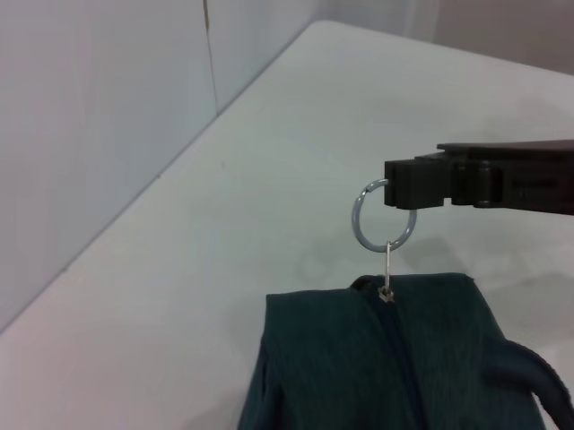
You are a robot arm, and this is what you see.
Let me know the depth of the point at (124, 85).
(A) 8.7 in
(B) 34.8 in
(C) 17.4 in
(C)
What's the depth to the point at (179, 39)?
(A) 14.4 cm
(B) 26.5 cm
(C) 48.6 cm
(C)
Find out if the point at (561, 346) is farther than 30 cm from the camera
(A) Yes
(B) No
(A)
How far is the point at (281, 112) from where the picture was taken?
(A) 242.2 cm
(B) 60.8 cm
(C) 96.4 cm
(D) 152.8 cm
(B)
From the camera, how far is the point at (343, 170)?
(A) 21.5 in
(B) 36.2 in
(A)
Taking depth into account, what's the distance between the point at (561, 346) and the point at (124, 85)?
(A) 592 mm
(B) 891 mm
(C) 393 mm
(C)
